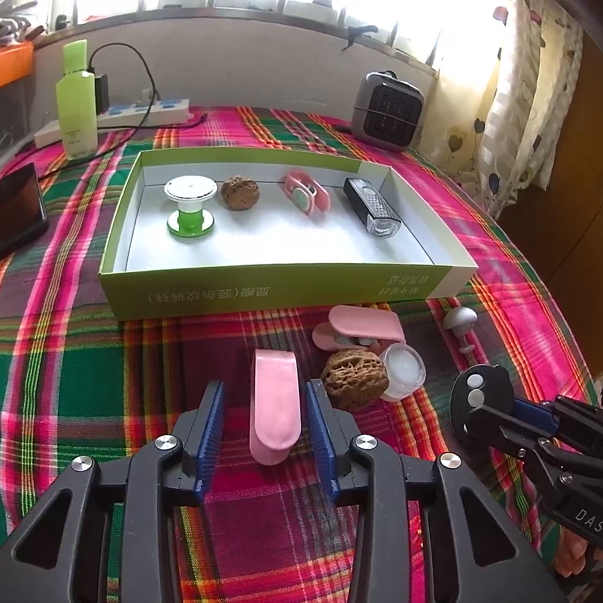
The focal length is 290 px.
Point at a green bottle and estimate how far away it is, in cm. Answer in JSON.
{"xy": [75, 105], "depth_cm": 20.0}
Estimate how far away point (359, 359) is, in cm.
12.1
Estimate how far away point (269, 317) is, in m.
0.155
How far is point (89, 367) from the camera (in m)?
0.123
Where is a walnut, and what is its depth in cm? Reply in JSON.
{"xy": [240, 191], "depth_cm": 19.2}
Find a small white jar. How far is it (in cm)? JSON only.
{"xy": [403, 371], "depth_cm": 12.9}
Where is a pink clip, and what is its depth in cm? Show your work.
Position in the image: (275, 408)
Edge pixels: (250, 407), (300, 407)
Apparent size = 300 - 250 = 50 px
Physical size ≈ 1.9 cm
Depth = focal length × physical size / apparent size = 290 × 1.9 / 50 = 11.0 cm
